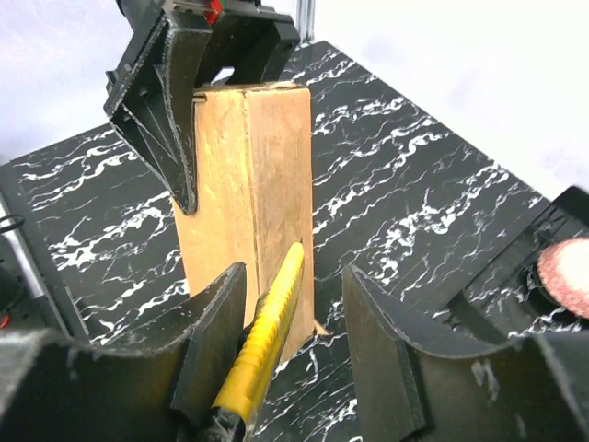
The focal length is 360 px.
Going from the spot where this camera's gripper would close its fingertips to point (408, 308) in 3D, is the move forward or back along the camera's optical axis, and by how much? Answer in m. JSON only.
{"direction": "back", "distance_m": 0.055}

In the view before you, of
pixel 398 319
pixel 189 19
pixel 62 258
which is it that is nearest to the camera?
pixel 398 319

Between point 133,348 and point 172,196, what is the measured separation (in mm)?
193

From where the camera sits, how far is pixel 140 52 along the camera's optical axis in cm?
19.4

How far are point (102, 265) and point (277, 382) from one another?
0.964 feet

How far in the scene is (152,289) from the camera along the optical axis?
0.490 metres

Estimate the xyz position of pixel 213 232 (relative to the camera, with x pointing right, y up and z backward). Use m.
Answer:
(-0.056, -0.005, -0.240)

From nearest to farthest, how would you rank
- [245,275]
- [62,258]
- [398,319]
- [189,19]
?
[398,319] → [245,275] → [189,19] → [62,258]

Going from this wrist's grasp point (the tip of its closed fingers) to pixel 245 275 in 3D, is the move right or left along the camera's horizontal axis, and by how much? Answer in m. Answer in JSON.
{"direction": "left", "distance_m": 0.019}

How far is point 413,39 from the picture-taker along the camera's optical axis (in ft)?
2.244

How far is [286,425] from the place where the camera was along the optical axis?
0.406m

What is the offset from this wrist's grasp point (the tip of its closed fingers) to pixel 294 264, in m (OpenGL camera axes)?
(0.000, 0.002, -0.011)

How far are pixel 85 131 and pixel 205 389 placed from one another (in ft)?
2.338

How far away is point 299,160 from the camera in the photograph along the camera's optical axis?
0.219m

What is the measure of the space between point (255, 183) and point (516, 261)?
1.640ft

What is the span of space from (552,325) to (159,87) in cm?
55.4

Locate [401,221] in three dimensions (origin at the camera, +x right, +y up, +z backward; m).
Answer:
(0.165, 0.006, -0.575)

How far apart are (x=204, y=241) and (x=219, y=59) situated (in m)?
0.119

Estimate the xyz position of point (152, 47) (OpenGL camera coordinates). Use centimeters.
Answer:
(-7.7, 9.3, -18.8)

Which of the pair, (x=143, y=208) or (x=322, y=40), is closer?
(x=143, y=208)

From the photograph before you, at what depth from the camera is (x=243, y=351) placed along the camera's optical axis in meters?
0.103

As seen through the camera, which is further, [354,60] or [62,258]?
[354,60]

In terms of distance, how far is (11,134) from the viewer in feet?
2.096

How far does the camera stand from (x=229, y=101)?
187 millimetres

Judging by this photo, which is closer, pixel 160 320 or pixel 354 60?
pixel 160 320

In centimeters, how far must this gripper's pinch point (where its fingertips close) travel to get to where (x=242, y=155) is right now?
7.7

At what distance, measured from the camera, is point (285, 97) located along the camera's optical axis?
19.9 cm
